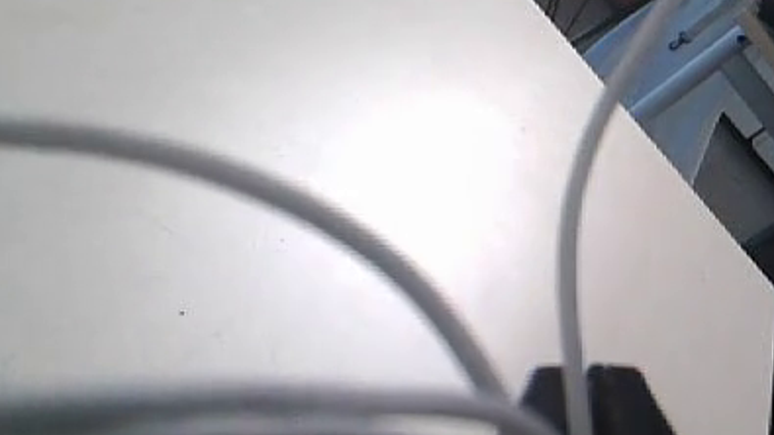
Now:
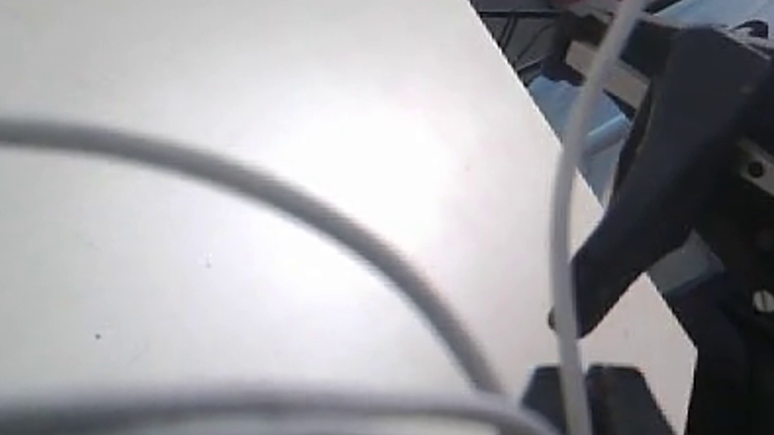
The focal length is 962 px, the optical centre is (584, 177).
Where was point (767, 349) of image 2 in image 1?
out of view
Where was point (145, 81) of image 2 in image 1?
[198, 69]
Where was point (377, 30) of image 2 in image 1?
[418, 3]
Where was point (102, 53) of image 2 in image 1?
[153, 46]
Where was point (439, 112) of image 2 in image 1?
[490, 78]
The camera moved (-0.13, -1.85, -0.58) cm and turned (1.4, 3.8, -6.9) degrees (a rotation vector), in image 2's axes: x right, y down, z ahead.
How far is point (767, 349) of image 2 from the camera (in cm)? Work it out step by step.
In image 1: out of view, so can't triangulate
Depth by eye: about 110.6 cm
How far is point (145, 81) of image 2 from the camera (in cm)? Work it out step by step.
In image 1: (198, 69)
Lens distortion: small
Without the rotation = (198, 69) rotated by (-1.4, -3.8, 6.9) degrees = (138, 39)
Parallax in y = 39 - 81 = -42 px
Pixels from centre = 39 - 177 = -138 px
Depth = (focal length * move down - pixels from centre * move ahead) / parallax = (962 * (-1.85) - (-138) * (-0.58)) / (-42) = (-1779.7 - 80.04) / (-42) = -1859.74 / (-42) = 44.3 cm
